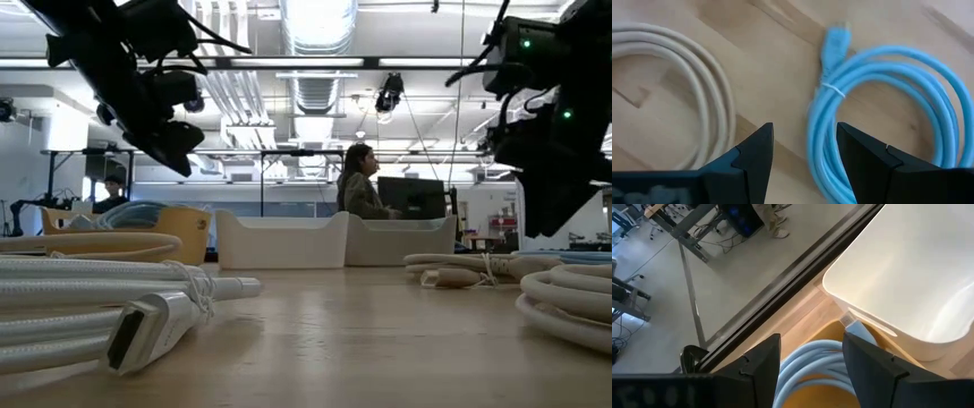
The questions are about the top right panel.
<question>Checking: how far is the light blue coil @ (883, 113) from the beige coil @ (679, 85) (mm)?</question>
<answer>169 mm</answer>
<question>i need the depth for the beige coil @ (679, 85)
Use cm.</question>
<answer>About 14.8 cm.</answer>
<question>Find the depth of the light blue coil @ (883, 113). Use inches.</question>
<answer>Somewhere near 6.0 in.</answer>
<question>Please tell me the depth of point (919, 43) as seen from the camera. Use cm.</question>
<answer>15.5 cm, roughly.</answer>
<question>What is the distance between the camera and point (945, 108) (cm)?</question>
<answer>Estimated at 14.8 cm.</answer>
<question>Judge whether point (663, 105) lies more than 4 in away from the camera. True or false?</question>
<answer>true</answer>
